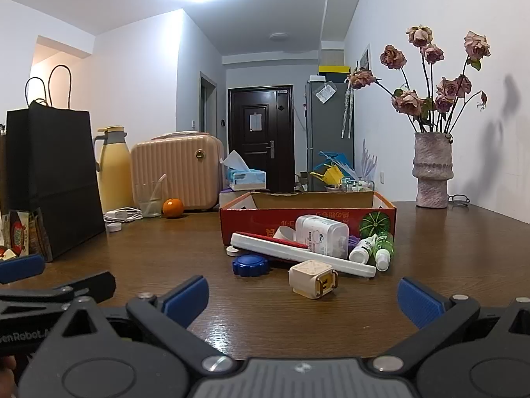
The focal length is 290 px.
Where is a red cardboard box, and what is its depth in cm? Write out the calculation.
Location: (254, 212)
Edges: (220, 219), (396, 209)
Apparent size = √((396 − 220)² + (219 − 209)²) = 176 px
Actual size ≈ 32.3 cm
Depth = focal length × actual size ÷ apparent size = 290 × 32.3 ÷ 176 = 53.2 cm
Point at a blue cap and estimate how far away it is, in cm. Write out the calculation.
Location: (248, 265)
Edges: (232, 265), (268, 265)
Apparent size = 268 − 232 = 36 px
Actual size ≈ 5.2 cm
Depth = focal length × actual size ÷ apparent size = 290 × 5.2 ÷ 36 = 41.9 cm
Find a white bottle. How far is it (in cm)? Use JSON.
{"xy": [360, 253], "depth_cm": 41.9}
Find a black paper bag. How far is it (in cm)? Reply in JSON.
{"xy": [59, 151], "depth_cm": 45.6}
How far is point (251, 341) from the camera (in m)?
0.251
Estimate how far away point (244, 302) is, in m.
0.325
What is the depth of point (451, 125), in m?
1.035
